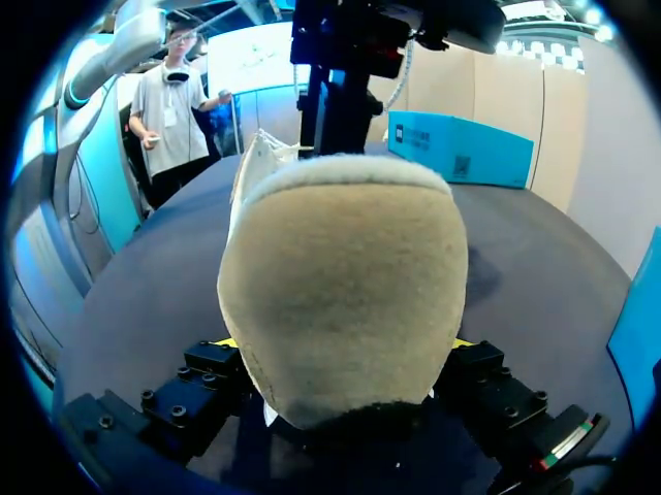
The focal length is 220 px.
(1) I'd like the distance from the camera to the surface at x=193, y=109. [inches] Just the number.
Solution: 34.1
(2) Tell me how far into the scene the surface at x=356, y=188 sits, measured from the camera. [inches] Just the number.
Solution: 1.8
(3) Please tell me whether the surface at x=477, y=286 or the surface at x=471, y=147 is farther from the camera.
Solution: surface at x=471, y=147
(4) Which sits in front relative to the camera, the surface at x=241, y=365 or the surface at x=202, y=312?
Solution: surface at x=241, y=365
